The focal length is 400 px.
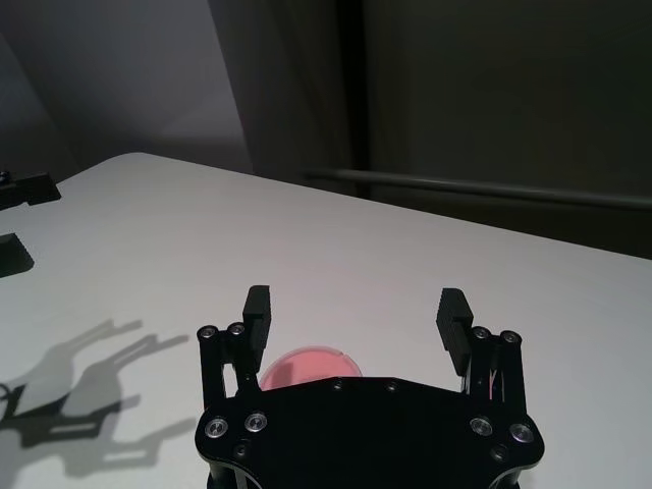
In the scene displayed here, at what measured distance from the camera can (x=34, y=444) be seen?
27.9 centimetres

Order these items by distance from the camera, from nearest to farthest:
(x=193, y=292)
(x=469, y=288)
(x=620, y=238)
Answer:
(x=469, y=288) → (x=193, y=292) → (x=620, y=238)

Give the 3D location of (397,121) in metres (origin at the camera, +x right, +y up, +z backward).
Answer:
(0.154, 0.282, -0.887)

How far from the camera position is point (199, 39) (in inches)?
21.69

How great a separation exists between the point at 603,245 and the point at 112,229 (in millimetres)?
952

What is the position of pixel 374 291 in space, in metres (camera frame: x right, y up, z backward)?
(0.041, -0.038, -0.355)

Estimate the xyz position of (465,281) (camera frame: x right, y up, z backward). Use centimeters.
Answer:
(11.9, -2.8, -34.9)

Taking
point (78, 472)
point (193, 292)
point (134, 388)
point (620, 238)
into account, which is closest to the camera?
point (78, 472)

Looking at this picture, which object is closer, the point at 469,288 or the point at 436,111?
the point at 469,288

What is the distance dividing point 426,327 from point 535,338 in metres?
0.078

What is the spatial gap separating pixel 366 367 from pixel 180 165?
1.571 ft

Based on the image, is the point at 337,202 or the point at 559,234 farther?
the point at 559,234

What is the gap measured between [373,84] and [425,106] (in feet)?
0.413

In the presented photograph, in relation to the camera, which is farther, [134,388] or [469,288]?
[469,288]

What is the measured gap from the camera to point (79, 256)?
46.3 cm

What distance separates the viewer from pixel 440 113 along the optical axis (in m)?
0.831

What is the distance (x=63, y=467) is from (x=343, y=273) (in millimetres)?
254

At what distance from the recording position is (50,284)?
427 millimetres

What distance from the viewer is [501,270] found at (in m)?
0.353

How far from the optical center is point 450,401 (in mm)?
114

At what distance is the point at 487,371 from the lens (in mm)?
134

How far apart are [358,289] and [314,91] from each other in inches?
22.17

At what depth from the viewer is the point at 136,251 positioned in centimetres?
45.6
